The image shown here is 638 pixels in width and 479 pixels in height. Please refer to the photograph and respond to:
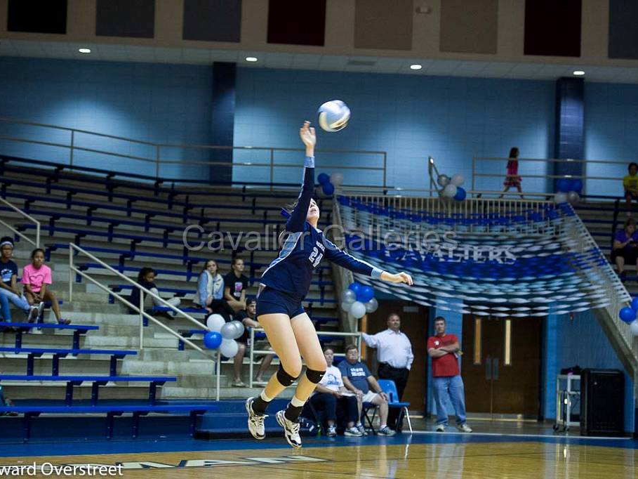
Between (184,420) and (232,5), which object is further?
(232,5)

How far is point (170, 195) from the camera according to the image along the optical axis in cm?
1974

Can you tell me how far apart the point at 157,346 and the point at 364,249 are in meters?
4.06

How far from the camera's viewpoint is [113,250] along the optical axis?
16.4 meters

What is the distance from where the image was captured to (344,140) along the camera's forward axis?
23218 millimetres

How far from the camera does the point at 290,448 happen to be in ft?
35.7

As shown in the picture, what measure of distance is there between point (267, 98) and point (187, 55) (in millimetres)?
2321

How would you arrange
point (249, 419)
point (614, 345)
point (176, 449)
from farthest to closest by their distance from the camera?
1. point (614, 345)
2. point (176, 449)
3. point (249, 419)

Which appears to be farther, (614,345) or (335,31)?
(335,31)

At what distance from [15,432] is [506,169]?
51.1 ft

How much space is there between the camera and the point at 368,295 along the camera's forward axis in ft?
47.5

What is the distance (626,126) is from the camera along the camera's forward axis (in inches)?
930

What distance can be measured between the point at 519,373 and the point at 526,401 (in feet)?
2.14

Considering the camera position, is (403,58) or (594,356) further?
(403,58)

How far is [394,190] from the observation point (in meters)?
22.5

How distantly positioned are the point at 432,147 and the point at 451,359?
31.8ft

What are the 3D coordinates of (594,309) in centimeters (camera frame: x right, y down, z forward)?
(502, 127, 1672)

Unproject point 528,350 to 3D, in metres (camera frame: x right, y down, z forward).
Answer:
(4.84, 2.56, 21.21)

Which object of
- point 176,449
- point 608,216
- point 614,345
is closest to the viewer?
point 176,449

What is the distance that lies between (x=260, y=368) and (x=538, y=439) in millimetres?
4375

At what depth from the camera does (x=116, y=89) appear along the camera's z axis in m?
22.7

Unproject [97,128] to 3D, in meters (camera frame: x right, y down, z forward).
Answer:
(-5.40, -2.70, 22.39)

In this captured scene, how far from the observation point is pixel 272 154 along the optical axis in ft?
72.3
